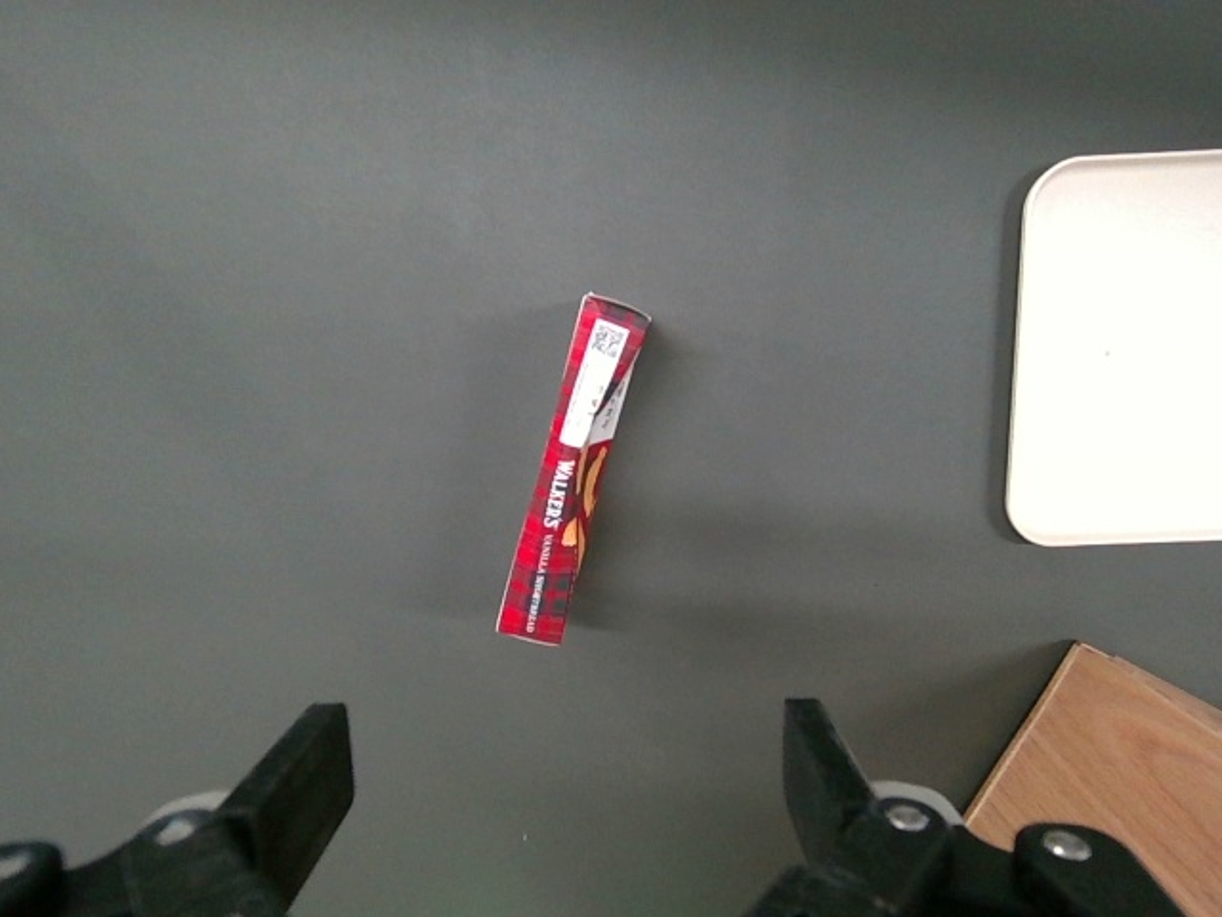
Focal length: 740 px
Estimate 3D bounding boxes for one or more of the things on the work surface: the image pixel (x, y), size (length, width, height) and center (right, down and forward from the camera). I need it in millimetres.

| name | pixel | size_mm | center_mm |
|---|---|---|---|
| red plaid cookie box | [608, 337] | [211, 41, 105] | [-24, 4, 482] |

